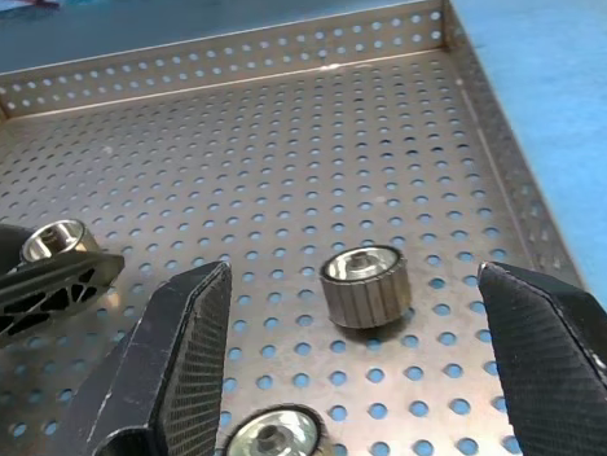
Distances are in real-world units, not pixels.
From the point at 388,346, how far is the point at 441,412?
0.034 meters

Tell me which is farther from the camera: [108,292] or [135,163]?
[135,163]

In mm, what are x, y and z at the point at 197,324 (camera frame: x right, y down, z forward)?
(-16, 15, 76)

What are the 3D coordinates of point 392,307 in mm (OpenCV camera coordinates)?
(36, 32, 204)

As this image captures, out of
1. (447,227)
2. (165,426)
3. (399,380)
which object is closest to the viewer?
(165,426)

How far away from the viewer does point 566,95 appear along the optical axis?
305mm

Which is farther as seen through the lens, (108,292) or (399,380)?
(108,292)

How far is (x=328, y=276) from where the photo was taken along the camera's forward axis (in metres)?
0.212

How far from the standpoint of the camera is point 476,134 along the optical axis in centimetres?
30.2

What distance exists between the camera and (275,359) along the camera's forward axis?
0.682ft

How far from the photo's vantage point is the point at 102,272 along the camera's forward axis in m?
0.246

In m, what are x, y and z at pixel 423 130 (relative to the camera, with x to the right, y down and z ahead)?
(0.075, -0.061, 0.318)

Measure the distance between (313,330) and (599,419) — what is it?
15.6cm

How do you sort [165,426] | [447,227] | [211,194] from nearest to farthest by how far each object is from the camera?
[165,426], [447,227], [211,194]

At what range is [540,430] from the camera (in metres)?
0.078

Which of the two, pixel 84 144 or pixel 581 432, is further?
pixel 84 144

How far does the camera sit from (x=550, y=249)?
0.659ft

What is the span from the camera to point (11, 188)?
362mm

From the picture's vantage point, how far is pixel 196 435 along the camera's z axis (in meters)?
0.072

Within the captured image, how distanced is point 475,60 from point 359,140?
8.6cm

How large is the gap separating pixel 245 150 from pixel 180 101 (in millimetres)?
114

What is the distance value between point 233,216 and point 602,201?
18.5cm

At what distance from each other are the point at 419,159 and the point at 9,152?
326 mm
